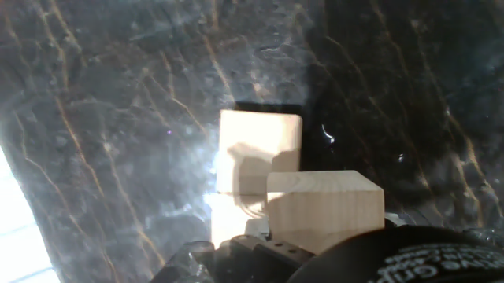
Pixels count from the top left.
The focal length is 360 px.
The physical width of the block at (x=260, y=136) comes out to 5.9 cm.
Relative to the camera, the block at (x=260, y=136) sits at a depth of 26.2 cm.
